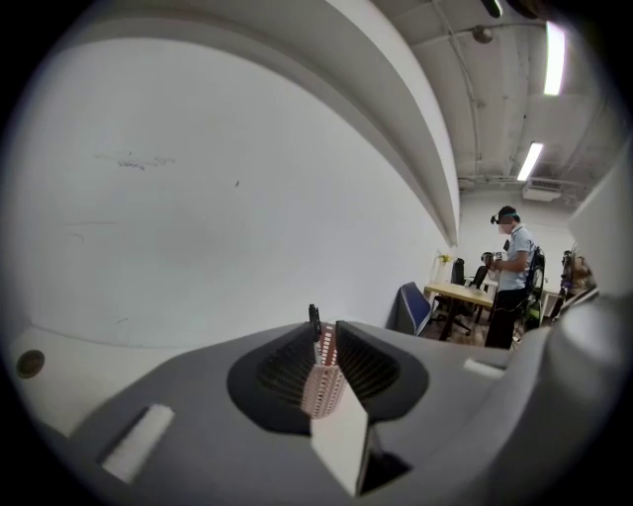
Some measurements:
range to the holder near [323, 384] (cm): 12.6
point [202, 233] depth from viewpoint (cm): 19.5
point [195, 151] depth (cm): 16.6
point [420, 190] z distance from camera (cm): 81.9
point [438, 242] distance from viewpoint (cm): 141.9
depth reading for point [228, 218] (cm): 21.8
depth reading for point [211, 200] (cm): 19.7
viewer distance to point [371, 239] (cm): 48.1
